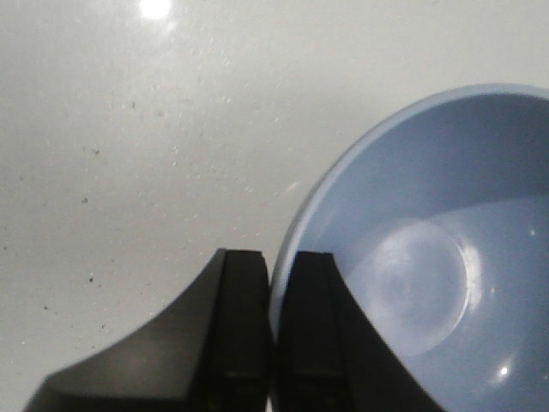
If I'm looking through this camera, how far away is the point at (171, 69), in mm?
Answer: 209 mm
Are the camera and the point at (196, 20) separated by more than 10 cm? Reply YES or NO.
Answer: YES
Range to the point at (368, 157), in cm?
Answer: 12.9 cm
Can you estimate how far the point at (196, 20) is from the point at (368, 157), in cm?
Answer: 13.0 cm
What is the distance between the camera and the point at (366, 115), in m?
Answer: 0.214 m
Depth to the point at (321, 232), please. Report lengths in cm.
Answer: 14.0 cm
